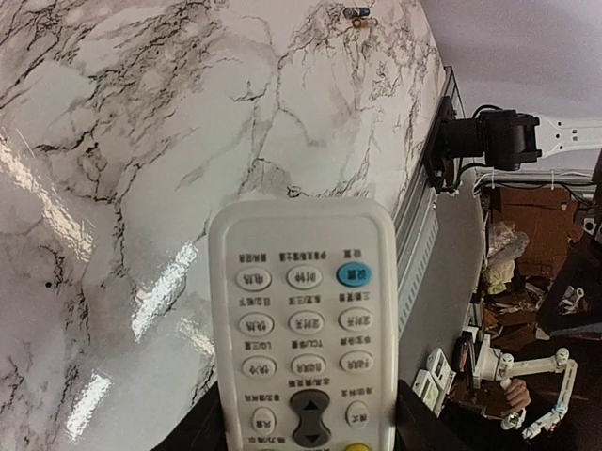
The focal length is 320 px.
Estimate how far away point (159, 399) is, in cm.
14.1
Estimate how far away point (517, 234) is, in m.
1.757
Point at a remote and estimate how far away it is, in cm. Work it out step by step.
Pixel: (304, 268)
Edges: (213, 324), (396, 324)
Size in pixels = 396 - 213 = 183 px
Real size ~ 4.7 cm
Depth = focal length * real size / size in pixels = 320 * 4.7 / 183 = 8.2 cm
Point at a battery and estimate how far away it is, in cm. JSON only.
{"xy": [350, 13], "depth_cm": 25.7}
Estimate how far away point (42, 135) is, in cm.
9.6
